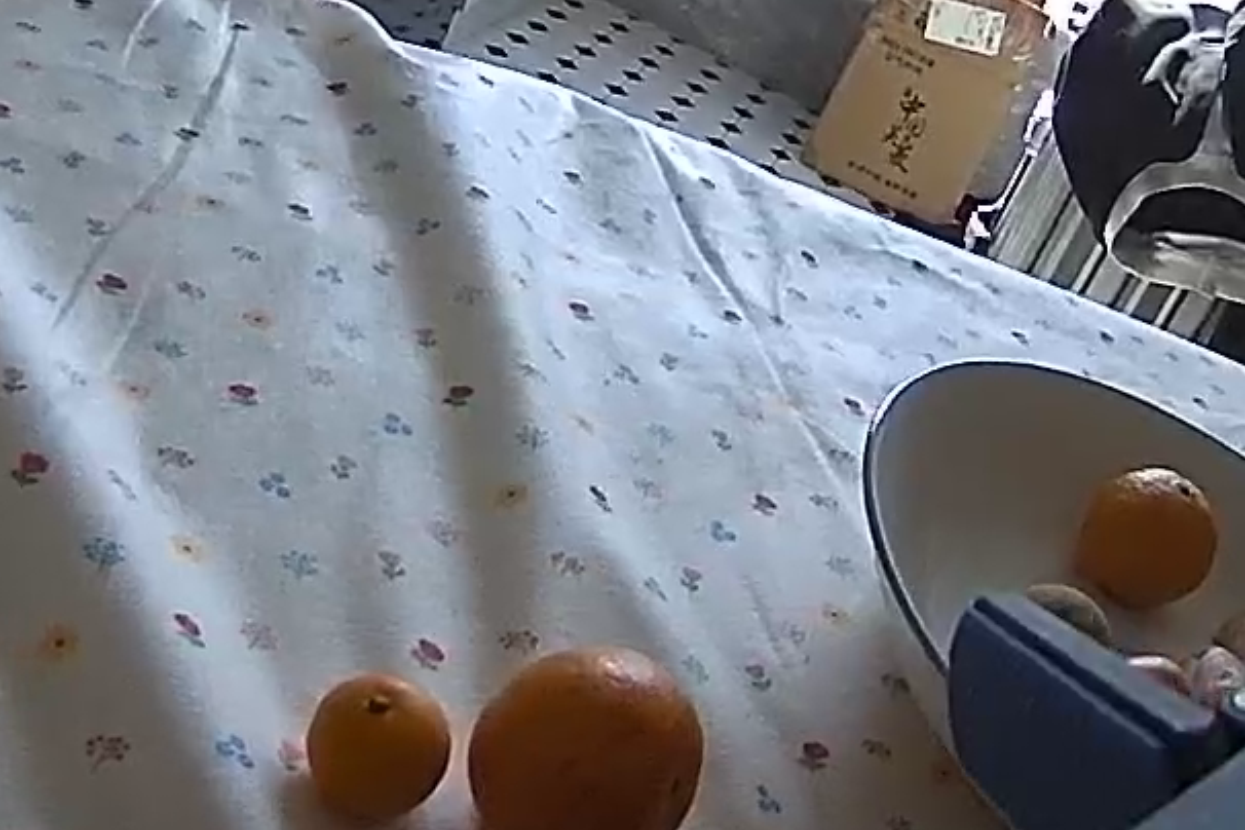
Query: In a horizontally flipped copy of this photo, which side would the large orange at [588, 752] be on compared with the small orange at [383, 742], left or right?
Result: Left.
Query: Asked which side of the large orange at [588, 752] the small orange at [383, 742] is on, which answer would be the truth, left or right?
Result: Left.
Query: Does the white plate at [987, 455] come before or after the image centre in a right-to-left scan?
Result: Before.
